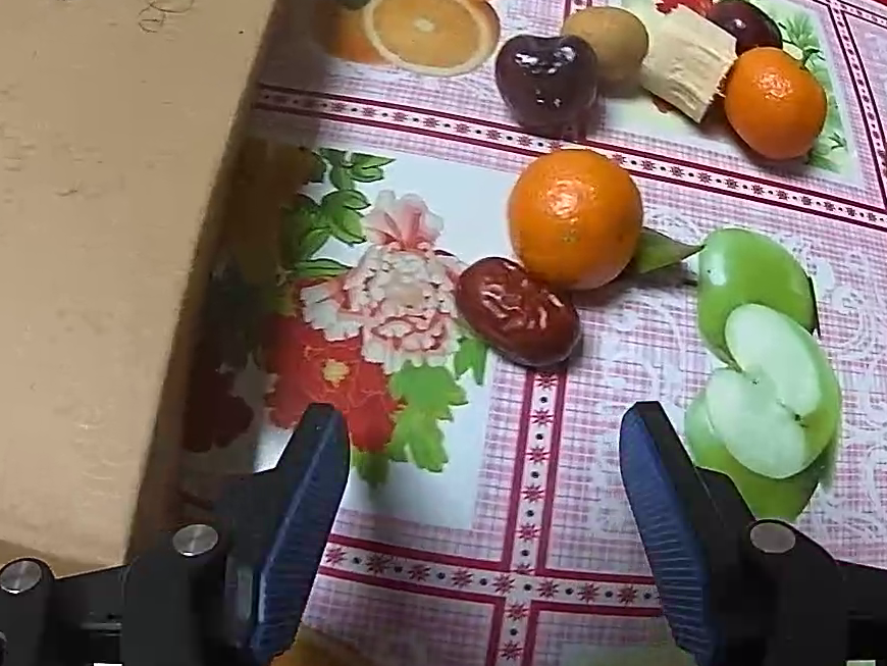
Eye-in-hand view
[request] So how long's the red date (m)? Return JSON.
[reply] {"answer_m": 0.032}
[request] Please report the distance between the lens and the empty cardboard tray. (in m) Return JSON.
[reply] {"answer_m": 0.154}
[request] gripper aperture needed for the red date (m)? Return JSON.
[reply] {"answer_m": 0.019}
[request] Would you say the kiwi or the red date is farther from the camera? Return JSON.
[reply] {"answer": "kiwi"}
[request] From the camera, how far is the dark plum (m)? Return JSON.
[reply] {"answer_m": 0.169}
